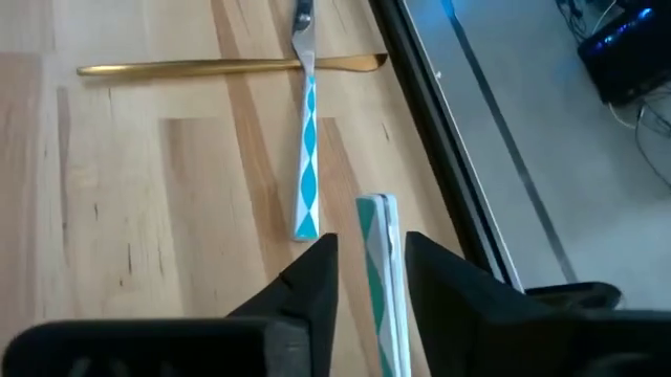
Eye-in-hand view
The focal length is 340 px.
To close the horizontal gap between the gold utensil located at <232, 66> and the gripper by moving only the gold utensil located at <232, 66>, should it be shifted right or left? Right.
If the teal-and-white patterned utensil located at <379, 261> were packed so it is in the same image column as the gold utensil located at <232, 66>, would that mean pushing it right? No.
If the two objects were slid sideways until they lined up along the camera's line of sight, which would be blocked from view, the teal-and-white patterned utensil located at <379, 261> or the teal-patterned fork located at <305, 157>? The teal-patterned fork.
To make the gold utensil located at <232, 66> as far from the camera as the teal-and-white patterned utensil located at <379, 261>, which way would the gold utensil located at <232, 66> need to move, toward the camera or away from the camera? Toward the camera.
